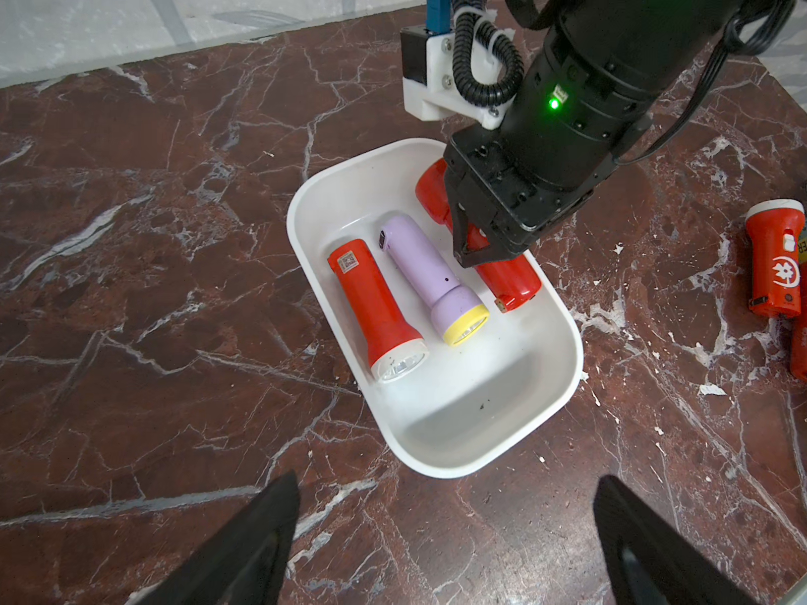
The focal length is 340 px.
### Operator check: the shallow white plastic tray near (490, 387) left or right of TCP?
right

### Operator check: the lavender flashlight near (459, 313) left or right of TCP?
right

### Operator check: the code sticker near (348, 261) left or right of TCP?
left

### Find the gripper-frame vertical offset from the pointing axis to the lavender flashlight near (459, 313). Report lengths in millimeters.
down: 46

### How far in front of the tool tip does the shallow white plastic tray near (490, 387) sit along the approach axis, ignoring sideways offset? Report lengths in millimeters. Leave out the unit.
177

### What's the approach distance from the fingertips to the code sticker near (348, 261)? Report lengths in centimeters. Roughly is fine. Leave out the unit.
21

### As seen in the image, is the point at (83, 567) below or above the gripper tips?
below

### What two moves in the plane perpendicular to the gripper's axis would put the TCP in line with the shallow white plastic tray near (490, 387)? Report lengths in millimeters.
right: 40 and down: 115

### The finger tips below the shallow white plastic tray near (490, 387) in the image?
yes

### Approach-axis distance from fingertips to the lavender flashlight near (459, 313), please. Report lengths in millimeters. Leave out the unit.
180

